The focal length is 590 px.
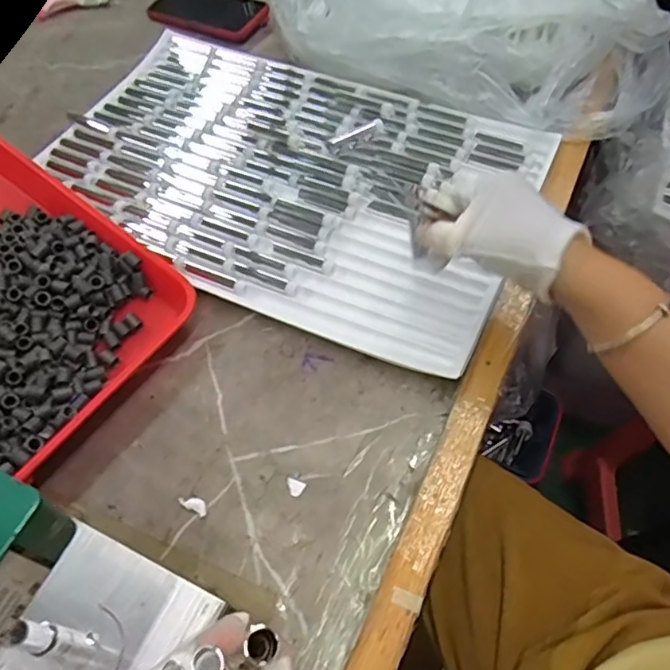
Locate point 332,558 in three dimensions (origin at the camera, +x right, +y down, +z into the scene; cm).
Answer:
(-0.2, 15.7, 41.2)

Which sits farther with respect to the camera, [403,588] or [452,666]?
[452,666]

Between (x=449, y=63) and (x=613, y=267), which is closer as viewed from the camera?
(x=613, y=267)

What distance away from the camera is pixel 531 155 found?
23.86 inches

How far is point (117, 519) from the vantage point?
0.433 meters

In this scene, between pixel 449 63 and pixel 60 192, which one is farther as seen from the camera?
pixel 449 63

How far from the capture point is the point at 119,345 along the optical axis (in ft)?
1.668

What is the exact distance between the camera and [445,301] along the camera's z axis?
1.653ft

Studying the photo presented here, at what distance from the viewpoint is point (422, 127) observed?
0.629 metres

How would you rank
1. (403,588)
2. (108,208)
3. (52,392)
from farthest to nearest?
(108,208) > (52,392) > (403,588)

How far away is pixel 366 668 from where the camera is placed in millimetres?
355

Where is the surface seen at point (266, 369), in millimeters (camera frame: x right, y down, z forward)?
(-58, 29, 499)

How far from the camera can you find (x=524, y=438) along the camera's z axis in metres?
1.146

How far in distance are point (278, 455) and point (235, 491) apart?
42mm

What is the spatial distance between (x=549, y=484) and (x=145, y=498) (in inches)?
34.97

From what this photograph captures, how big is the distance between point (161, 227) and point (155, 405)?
7.02 inches

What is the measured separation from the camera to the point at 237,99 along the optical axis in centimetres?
65.8

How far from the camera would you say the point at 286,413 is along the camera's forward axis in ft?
1.566

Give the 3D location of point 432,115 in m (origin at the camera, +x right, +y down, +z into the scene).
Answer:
(0.106, -0.239, 0.638)

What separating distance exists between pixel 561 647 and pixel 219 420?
1.035 feet

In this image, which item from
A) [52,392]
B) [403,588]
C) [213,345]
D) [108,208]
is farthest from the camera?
[108,208]

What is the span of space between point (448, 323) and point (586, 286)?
4.98 inches

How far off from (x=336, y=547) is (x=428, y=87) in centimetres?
49.4
